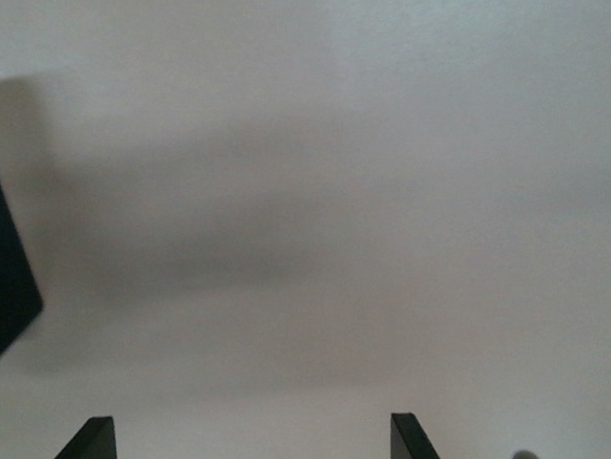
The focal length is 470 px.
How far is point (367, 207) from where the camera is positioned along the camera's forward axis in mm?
420

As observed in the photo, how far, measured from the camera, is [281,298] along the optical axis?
0.454m

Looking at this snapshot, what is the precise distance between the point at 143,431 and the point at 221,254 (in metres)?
0.249

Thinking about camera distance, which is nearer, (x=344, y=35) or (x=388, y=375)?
(x=344, y=35)

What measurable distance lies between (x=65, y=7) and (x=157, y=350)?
329mm

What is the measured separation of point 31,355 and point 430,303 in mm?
429

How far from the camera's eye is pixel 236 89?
0.394 metres

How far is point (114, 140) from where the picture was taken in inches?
16.22

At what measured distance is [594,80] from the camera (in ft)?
1.241

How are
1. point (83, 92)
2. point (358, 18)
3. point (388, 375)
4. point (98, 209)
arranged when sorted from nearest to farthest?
point (358, 18), point (83, 92), point (98, 209), point (388, 375)

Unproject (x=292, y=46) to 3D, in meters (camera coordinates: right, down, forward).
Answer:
(-0.011, -0.146, 0.380)

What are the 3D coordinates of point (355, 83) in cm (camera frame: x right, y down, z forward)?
(4.0, -11.8, 38.7)

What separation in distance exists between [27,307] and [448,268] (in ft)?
1.331

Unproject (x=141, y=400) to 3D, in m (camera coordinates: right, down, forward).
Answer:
(-0.183, 0.191, 0.505)

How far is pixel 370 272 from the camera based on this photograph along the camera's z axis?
17.34 inches

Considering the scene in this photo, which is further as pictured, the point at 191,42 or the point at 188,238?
the point at 188,238

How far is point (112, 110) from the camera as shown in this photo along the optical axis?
1.324 ft

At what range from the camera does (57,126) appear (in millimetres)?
410

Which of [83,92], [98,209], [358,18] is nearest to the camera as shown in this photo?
[358,18]

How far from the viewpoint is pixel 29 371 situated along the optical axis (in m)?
0.501

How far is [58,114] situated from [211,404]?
0.330 metres

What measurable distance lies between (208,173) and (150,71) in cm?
9.6

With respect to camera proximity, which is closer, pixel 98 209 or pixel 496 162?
pixel 496 162
